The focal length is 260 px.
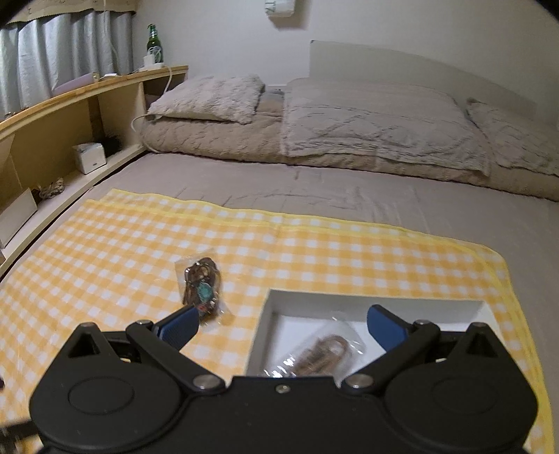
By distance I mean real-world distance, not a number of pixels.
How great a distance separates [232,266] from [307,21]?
39.94 inches

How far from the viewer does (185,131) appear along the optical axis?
0.768 meters

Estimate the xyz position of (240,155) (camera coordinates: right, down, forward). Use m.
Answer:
(-0.139, -0.264, 0.757)

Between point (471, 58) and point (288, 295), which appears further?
point (471, 58)

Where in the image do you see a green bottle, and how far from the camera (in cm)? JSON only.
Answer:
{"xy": [152, 38], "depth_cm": 79.9}

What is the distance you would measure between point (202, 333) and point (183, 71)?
45.34 inches

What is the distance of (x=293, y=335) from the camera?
0.318 metres

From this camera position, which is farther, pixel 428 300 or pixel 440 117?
pixel 440 117

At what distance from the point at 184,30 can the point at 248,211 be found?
1024 mm

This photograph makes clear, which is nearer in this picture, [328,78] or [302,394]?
[302,394]

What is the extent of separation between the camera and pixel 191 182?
65.2 centimetres

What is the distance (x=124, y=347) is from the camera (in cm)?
7.5

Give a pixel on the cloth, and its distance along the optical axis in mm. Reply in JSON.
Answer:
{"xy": [349, 251], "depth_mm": 444}

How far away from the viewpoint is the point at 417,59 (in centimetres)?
77.4

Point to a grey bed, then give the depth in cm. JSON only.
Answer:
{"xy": [314, 185], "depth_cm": 65.1}

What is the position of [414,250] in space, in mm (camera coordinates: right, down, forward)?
(239, 15, 443)

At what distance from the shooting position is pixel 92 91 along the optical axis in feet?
1.629

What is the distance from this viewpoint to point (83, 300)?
12.83 inches

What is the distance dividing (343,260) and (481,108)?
3.272ft

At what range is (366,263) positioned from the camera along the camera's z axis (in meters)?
0.420
